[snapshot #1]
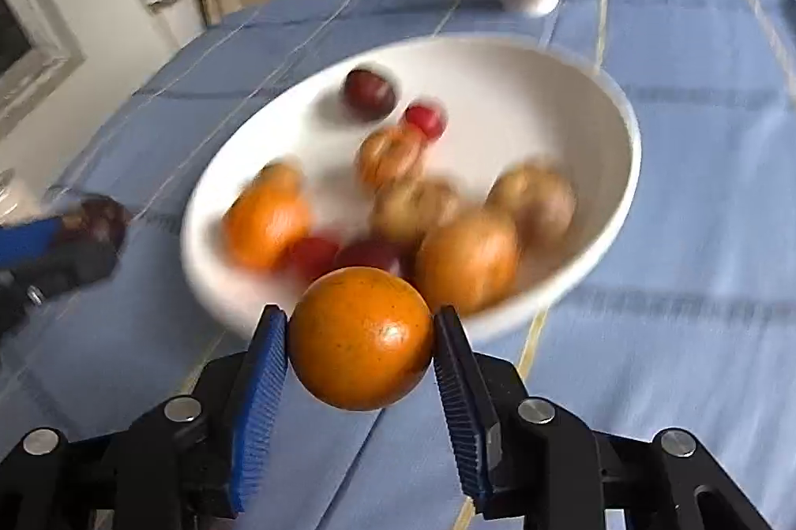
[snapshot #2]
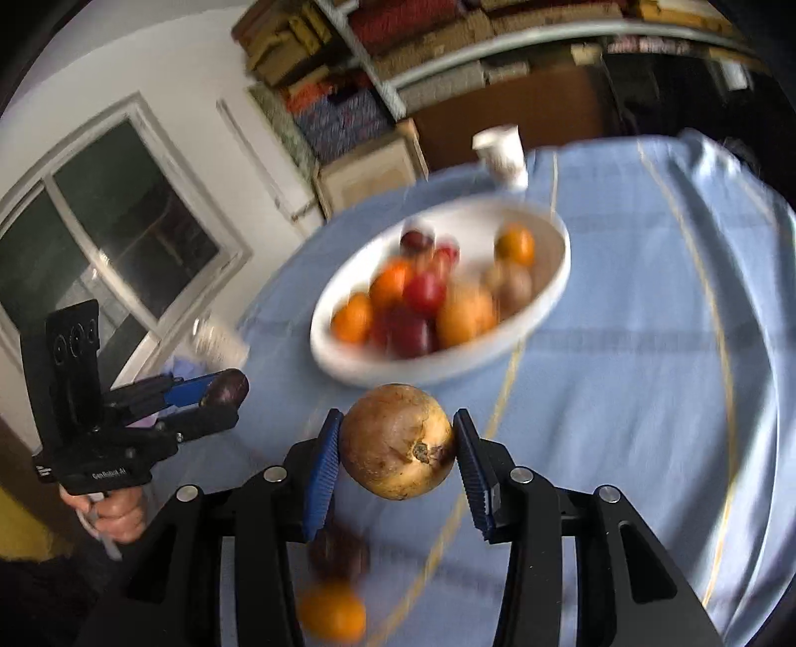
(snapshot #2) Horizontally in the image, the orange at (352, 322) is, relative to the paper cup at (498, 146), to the left.
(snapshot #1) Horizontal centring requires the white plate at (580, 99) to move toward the left.
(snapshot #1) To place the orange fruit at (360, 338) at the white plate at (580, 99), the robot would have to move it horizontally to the right in the image.
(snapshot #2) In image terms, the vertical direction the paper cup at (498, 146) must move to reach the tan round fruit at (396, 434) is down.
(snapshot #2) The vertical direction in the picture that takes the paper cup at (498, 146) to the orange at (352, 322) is down.
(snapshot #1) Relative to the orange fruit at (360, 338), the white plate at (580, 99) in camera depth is farther.
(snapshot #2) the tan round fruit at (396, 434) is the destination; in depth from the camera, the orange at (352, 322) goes closer
